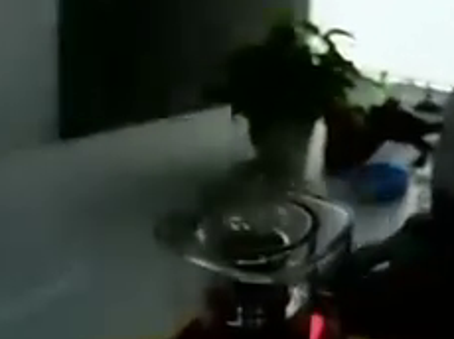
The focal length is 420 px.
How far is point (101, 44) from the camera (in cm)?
299.5
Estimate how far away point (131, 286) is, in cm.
50.3
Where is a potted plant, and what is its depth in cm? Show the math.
Location: (289, 79)
Edges: (229, 57), (325, 115)
Apparent span = sqrt((325 - 229)**2 + (115 - 57)**2) = 112 px
Physical span ~ 25.4 cm
Depth = focal length * physical span / apparent span = 420 * 25.4 / 112 = 95.2 cm
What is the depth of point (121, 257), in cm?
56.8
